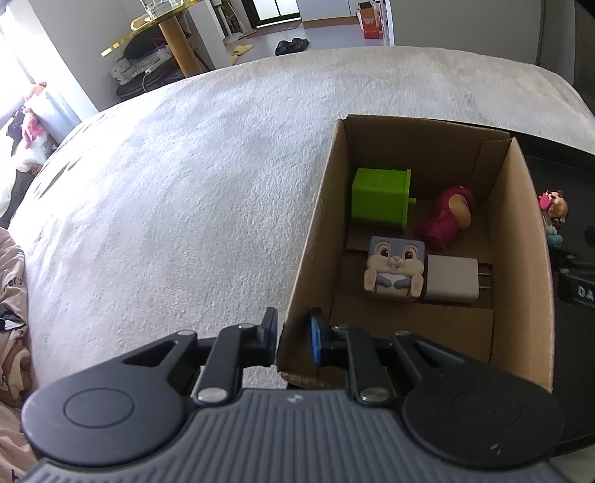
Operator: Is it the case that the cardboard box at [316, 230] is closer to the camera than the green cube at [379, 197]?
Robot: yep
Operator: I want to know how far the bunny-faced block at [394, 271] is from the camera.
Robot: 17.6cm
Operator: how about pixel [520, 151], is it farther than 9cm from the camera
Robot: yep
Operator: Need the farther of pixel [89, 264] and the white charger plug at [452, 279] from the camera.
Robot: pixel [89, 264]
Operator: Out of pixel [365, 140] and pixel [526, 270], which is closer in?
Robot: pixel [526, 270]
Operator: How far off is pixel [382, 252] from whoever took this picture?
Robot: 18.6cm
